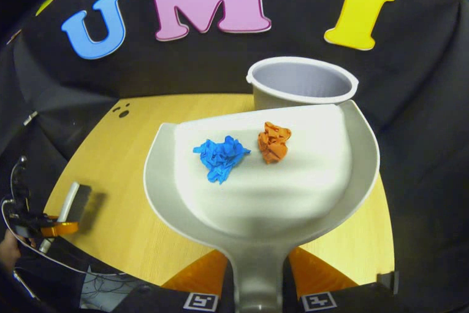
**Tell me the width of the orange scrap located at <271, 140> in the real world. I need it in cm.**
3 cm or so.

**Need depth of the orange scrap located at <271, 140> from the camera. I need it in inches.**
The camera is 7 in from the orange scrap located at <271, 140>.

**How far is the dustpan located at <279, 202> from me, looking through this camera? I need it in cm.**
16 cm or so.

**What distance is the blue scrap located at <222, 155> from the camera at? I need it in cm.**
The depth is 17 cm.

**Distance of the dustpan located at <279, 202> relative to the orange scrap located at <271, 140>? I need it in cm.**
About 6 cm apart.

